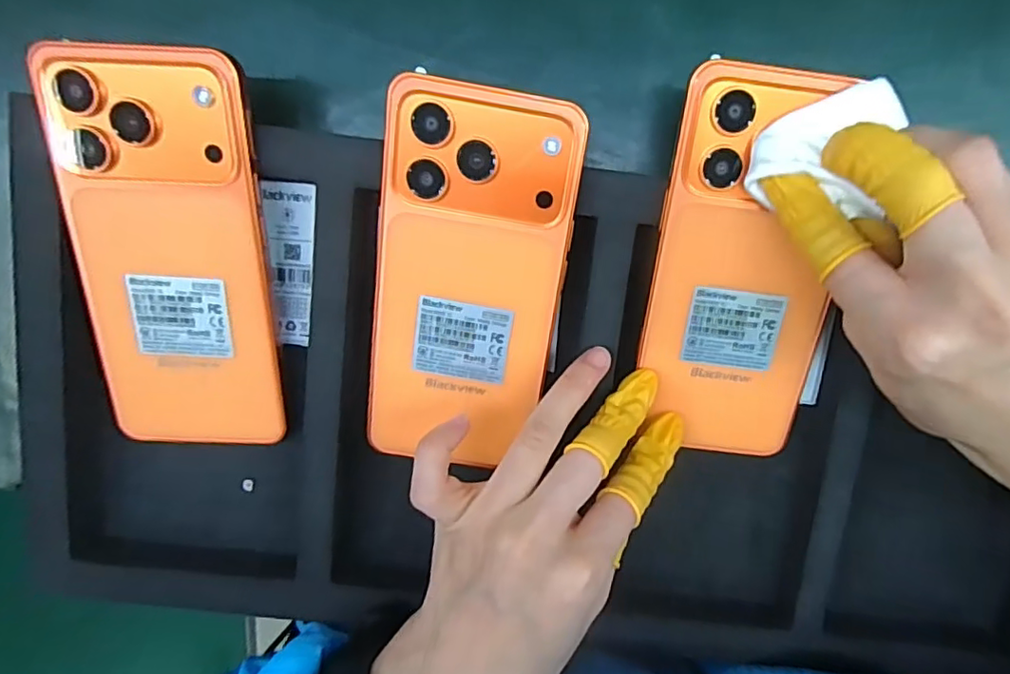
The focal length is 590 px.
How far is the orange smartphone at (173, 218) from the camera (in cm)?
24.3
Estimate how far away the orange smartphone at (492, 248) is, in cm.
24.6
